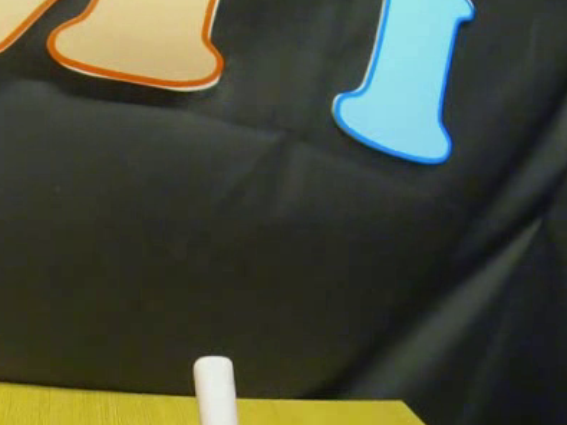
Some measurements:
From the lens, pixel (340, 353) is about 0.578 metres away.
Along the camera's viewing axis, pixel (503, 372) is 0.737 metres out.
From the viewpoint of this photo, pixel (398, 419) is 0.585 metres away.
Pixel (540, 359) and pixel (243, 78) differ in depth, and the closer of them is pixel (243, 78).
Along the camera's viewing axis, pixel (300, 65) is 0.410 metres out.
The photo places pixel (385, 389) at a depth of 0.660 metres.
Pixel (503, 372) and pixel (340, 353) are 0.388 metres apart.
